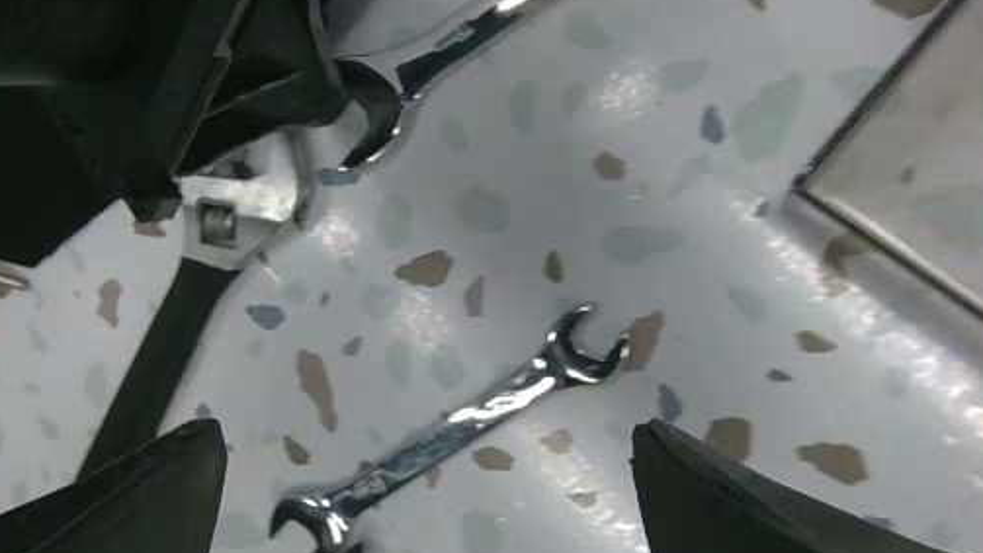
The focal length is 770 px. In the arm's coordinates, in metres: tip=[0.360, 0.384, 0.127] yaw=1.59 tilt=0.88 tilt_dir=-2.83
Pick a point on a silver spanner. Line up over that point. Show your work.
Silver spanner: pixel (387, 81)
Going straight down, the gripper lands at: (536, 383)
Error right in the image ≈ -0.051 m
Error up in the image ≈ 0.102 m
Image right, in the arm's axes = (cos(yaw), sin(yaw)) = (cos(1.59), sin(1.59)) = (-0.019, 1.000)
Image up, in the arm's axes = (-sin(yaw), cos(yaw)) = (-1.000, -0.019)
Move = error right * image right + error up * image up = -0.051 * (-0.019, 1.000) + 0.102 * (-1.000, -0.019) = (-0.101, -0.053) m
Goal = tip + move = (0.360, 0.384) + (-0.101, -0.053) = (0.259, 0.331) m
Distance to move = sqrt((-0.101)^2 + (-0.053)^2) = 0.114 m
Lined up to begin with (within 0.02 m)? 0.114 >= 0.02, so no
